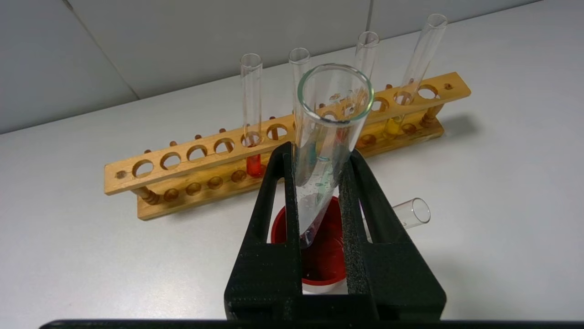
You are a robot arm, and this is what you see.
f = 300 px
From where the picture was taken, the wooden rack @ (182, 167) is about 311 millimetres away.
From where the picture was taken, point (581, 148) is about 384 millimetres away.
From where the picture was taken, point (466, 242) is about 335 millimetres away.
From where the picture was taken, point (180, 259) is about 351 millimetres away.
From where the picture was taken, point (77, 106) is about 481 millimetres away.
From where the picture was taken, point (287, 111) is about 455 millimetres away.
